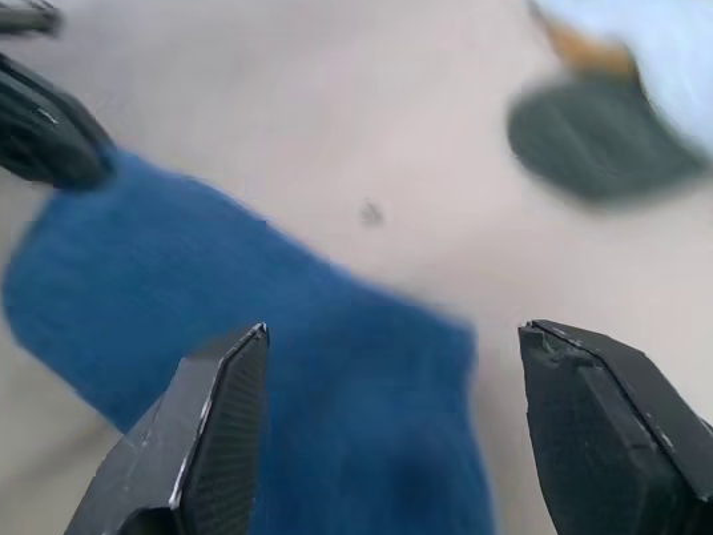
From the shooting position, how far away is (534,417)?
0.095m

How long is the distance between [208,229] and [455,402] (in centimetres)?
9.2

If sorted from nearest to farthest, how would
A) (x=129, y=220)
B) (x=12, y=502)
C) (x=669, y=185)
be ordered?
(x=12, y=502), (x=129, y=220), (x=669, y=185)

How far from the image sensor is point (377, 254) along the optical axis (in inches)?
7.43

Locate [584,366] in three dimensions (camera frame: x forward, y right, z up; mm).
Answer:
(79, 34, -15)

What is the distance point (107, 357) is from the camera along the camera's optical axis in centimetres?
14.9

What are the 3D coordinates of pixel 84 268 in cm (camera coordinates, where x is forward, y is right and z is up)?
(16.0, -8.4, 0.0)

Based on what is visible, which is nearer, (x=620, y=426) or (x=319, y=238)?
(x=620, y=426)

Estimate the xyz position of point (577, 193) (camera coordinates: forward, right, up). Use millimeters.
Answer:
(209, 87, 29)

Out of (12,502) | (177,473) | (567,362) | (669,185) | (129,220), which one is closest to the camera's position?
(177,473)

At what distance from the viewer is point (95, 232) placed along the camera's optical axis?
165 millimetres

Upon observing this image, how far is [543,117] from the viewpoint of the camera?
0.758 feet

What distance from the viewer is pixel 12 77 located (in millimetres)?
164

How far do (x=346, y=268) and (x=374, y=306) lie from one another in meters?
0.026

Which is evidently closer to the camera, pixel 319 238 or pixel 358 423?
pixel 358 423

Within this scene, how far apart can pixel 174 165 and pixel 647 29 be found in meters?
0.233

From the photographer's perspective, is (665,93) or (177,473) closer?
(177,473)

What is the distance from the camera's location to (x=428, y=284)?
0.183 m

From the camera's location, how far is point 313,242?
0.625 ft

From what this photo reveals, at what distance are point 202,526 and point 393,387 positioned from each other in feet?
0.294

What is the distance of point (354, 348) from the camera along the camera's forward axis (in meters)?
0.153

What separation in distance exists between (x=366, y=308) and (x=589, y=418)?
0.096 meters

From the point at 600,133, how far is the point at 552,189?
35mm
